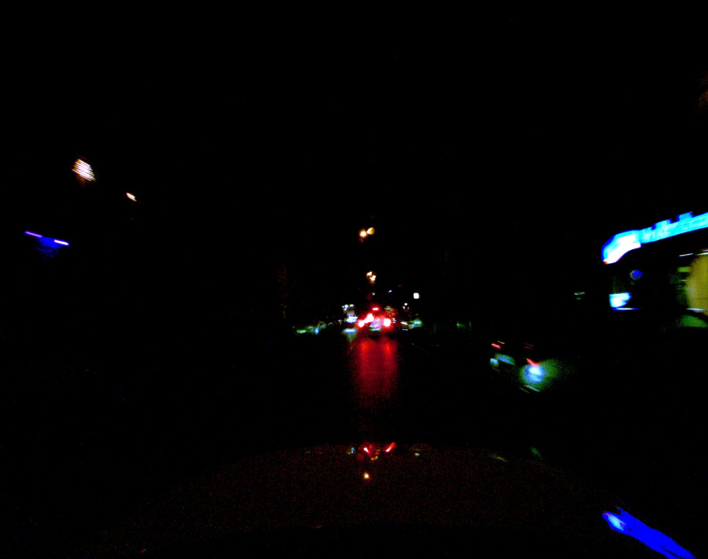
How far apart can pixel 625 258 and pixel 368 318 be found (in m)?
14.3

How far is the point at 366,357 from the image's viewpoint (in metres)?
12.2

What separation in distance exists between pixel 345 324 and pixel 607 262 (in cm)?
2742

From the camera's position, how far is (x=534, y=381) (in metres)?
4.93

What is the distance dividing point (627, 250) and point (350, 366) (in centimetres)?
1106

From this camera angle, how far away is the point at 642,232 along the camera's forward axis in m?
11.9

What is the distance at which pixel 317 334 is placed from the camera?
24.4 meters

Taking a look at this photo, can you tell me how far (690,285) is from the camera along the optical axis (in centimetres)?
1065

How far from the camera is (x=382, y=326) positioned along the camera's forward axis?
76.7 feet

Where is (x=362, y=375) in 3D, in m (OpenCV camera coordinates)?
(0.24, 2.31, 8.47)

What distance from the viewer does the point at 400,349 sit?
15117 mm

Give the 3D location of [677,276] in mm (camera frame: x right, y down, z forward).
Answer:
(11933, -104, 12484)

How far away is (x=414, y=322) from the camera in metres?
26.2

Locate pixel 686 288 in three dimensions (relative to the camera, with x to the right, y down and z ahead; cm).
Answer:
(1058, 29, 1070)

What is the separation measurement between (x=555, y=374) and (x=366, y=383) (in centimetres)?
407

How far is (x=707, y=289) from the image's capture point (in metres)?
10.5

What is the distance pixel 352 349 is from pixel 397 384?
7620 millimetres
